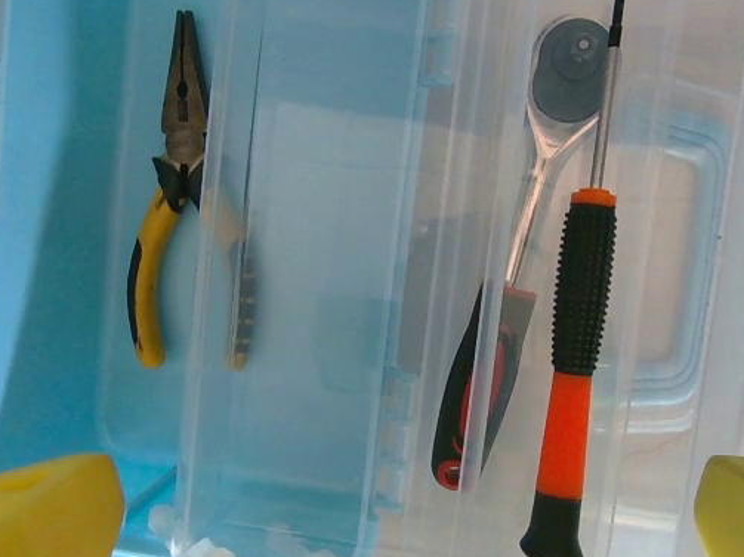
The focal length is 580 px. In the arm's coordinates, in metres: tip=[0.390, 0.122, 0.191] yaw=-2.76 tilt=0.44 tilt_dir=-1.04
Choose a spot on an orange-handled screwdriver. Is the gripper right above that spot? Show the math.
Orange-handled screwdriver: pixel (586, 259)
Spot straight below the gripper: (429, 369)
Gap right in the image ≈ 0.041 m
Gap up in the image ≈ 0.037 m
Image right, in the arm's axes = (cos(yaw), sin(yaw)) = (cos(-2.76), sin(-2.76)) = (-0.928, -0.372)
Image up, in the arm's axes = (-sin(yaw), cos(yaw)) = (0.372, -0.928)
Move = gap right × image right + gap up × image up = 0.041 × (-0.928, -0.372) + 0.037 × (0.372, -0.928) = (-0.024, -0.050) m
New position = tip + move = (0.390, 0.122) + (-0.024, -0.050) = (0.366, 0.072) m
Length of the move = √((-0.024)² + (-0.050)²) = 0.055 m
Lined up (within 0.02 m)? 0.055 ≥ 0.02, so no
